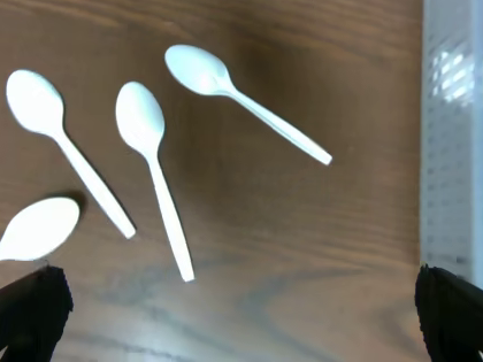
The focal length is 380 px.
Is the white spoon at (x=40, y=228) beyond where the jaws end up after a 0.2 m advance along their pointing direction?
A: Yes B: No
B
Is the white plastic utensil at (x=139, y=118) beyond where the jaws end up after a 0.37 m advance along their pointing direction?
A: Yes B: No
B
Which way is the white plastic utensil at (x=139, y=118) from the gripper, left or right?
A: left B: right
A
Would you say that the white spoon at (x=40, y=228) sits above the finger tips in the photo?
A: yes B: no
A
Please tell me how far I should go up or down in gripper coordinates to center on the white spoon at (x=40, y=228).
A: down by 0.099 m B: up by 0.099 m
A
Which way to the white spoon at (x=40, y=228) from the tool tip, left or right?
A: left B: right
A
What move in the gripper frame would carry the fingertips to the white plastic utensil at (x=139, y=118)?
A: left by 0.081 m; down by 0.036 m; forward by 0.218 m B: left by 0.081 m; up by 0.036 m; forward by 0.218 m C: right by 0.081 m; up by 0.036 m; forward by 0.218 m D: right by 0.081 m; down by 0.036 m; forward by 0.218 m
A
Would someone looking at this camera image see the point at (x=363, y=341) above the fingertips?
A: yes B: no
B
